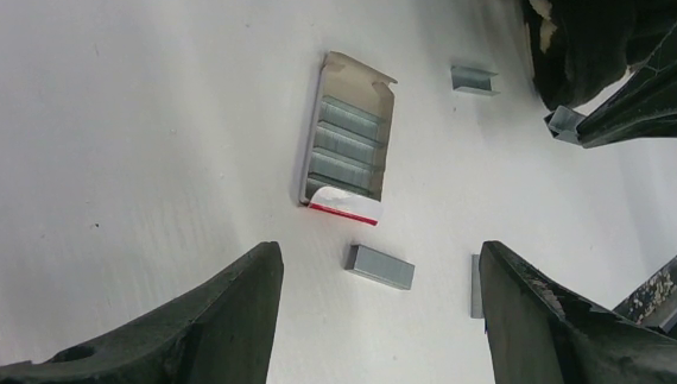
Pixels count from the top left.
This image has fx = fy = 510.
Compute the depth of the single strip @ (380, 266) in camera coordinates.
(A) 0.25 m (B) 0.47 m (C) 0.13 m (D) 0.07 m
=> (A)
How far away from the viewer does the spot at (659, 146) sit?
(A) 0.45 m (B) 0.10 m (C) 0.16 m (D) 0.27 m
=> (A)
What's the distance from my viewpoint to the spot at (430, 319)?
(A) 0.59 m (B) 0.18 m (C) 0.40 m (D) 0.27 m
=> (D)
